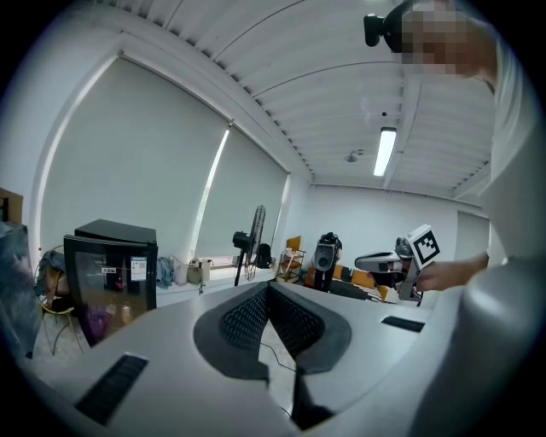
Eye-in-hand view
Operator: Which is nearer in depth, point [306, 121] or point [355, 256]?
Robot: point [306, 121]
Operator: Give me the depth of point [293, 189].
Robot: 2.95 meters
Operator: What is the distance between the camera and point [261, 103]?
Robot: 1.54 meters
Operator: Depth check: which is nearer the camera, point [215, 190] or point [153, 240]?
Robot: point [153, 240]
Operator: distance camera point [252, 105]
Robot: 1.48 meters
